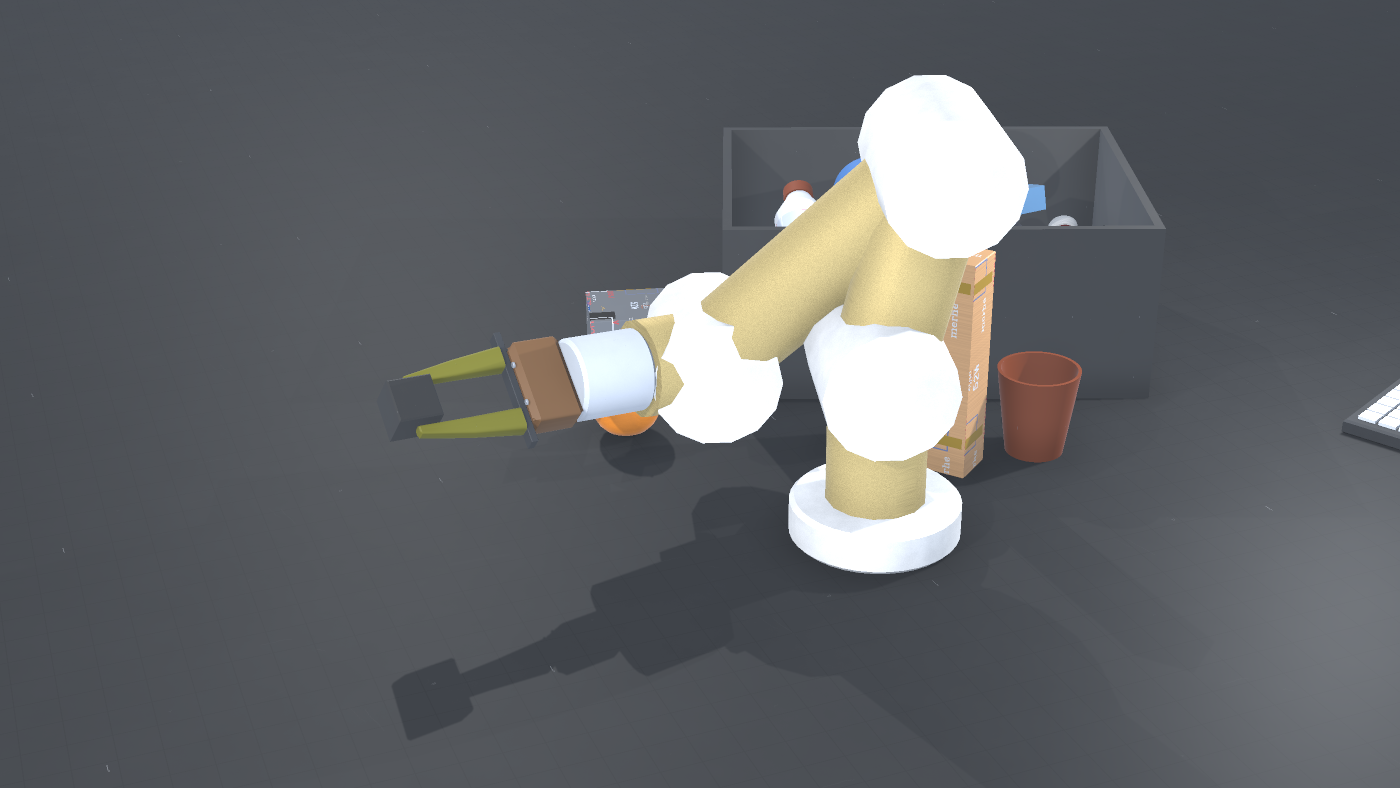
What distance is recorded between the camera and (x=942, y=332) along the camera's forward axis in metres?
1.491

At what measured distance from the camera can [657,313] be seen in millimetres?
1643

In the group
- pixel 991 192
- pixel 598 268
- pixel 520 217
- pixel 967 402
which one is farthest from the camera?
pixel 520 217

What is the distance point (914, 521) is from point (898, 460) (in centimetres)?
5.4

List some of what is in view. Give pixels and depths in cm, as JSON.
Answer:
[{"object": "cube", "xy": [408, 406], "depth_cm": 148.8}]

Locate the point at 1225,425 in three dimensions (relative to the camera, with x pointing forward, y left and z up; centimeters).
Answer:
(176.4, -48.0, -2.9)

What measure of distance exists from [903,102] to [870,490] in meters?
0.306

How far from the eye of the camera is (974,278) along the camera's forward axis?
159.3cm

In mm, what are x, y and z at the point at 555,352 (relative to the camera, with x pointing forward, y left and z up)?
(1564, 117, 34)

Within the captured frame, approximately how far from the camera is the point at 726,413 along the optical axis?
1.594 meters

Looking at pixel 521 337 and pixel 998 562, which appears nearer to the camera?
pixel 998 562

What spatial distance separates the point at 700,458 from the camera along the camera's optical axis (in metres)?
1.713

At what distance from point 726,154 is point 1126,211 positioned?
1.305 feet

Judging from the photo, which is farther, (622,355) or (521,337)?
(521,337)

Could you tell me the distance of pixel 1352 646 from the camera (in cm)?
143.4

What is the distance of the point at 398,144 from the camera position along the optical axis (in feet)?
8.245

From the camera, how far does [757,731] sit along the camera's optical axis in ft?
4.406

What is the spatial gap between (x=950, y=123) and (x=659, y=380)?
1.108 ft
